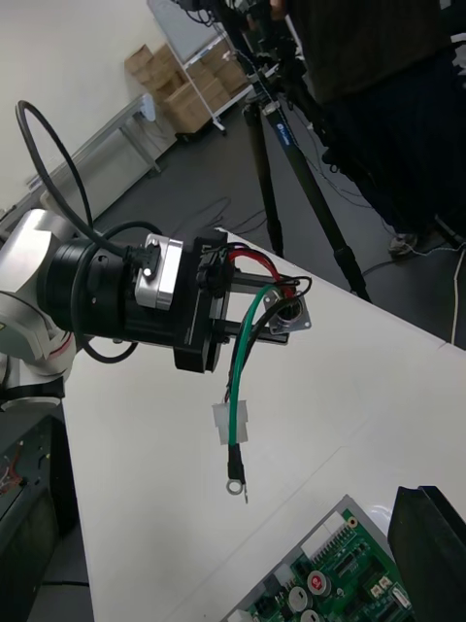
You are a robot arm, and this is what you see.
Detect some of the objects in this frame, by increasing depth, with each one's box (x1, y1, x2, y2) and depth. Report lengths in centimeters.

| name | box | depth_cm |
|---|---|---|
| green circuit board | [249, 510, 416, 622] | 32.9 |
| black tripod | [244, 80, 371, 301] | 100.9 |
| whiteboard | [148, 0, 217, 62] | 403.5 |
| brown cardboard box | [186, 59, 210, 79] | 439.5 |
| brown cardboard box | [124, 45, 152, 75] | 442.1 |
| brown cardboard box | [153, 44, 179, 65] | 449.4 |
| brown cardboard box | [133, 66, 151, 86] | 451.4 |
| brown cardboard box | [163, 79, 229, 133] | 457.0 |
| brown cardboard box | [216, 60, 249, 96] | 459.3 |

